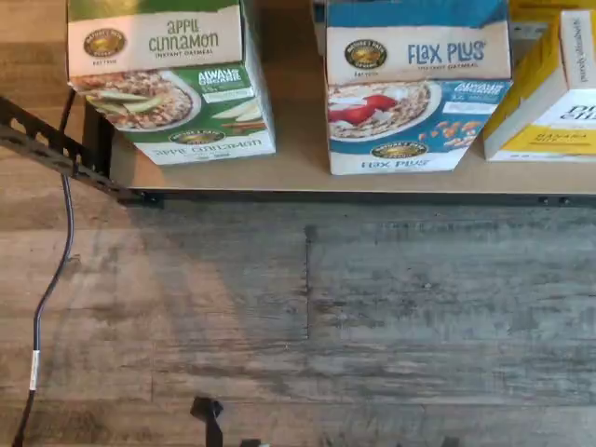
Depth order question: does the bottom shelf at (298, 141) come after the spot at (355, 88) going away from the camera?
yes
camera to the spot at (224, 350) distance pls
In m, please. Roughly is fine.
0.64 metres
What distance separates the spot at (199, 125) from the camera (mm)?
475 millimetres
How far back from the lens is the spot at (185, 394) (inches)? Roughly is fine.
25 inches
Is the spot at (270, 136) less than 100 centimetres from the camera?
yes
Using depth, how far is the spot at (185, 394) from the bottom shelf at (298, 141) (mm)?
310 millimetres
